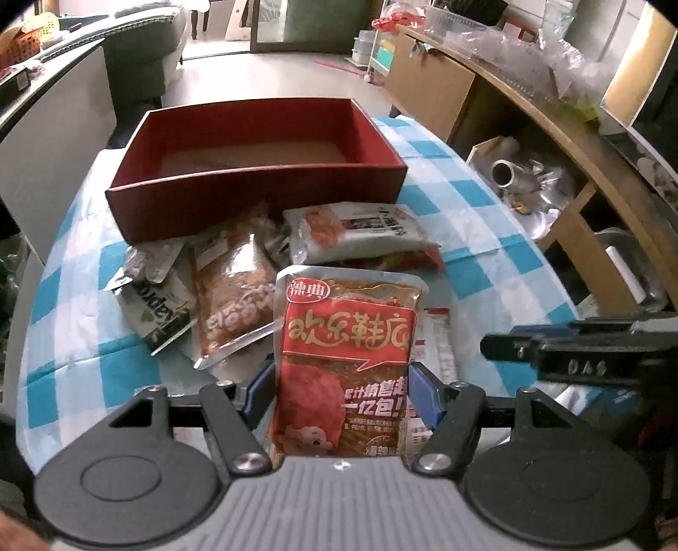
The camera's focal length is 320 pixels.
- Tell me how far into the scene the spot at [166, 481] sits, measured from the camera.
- 48 millimetres.
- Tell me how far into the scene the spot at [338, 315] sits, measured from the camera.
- 144 millimetres.
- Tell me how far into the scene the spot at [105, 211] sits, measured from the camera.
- 282 millimetres.
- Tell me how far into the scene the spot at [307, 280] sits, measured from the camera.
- 148 millimetres.
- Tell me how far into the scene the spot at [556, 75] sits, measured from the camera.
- 365 millimetres.
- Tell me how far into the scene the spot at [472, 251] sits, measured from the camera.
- 338 millimetres.
